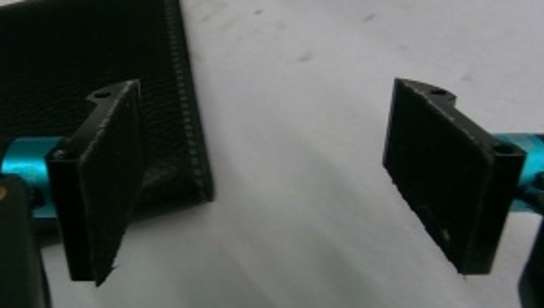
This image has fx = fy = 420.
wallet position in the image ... (62, 85)
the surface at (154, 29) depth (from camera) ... 146 millimetres
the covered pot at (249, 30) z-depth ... not in the image
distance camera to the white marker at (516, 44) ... white marker not visible
